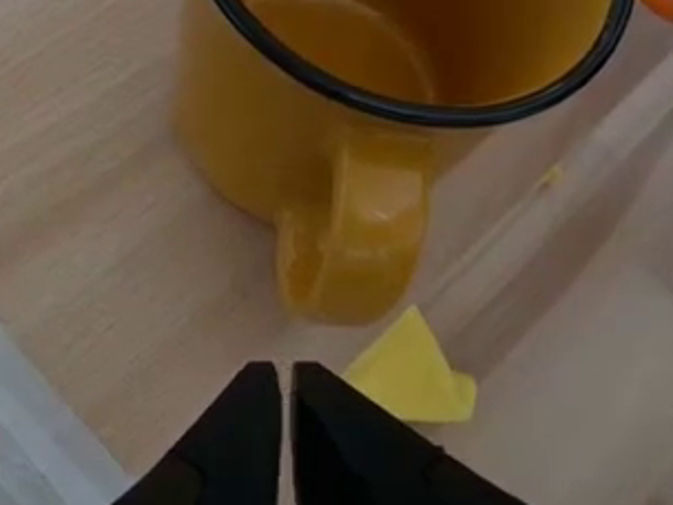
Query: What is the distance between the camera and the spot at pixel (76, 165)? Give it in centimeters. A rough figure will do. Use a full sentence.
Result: In camera coordinates, the spot at pixel (76, 165) has a depth of 23 cm.
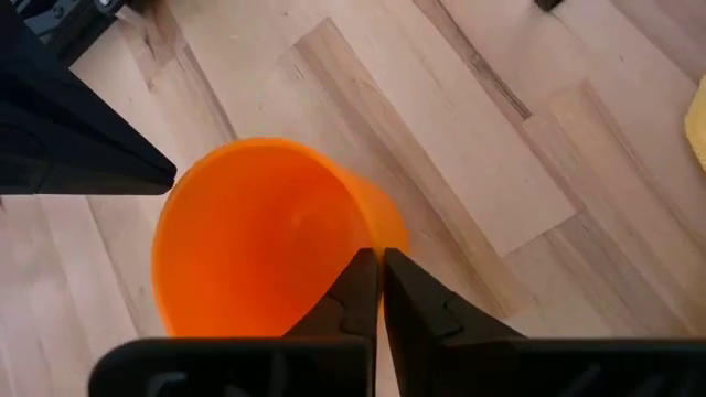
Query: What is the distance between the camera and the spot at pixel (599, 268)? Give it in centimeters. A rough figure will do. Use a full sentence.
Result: In camera coordinates, the spot at pixel (599, 268) has a depth of 16 cm.
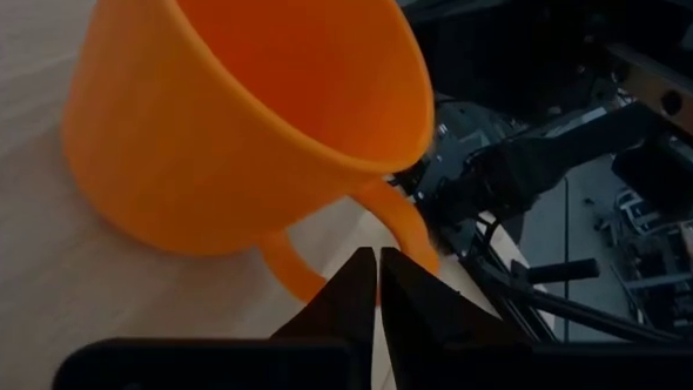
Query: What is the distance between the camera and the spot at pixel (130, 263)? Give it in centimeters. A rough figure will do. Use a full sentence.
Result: In camera coordinates, the spot at pixel (130, 263) has a depth of 25 cm.
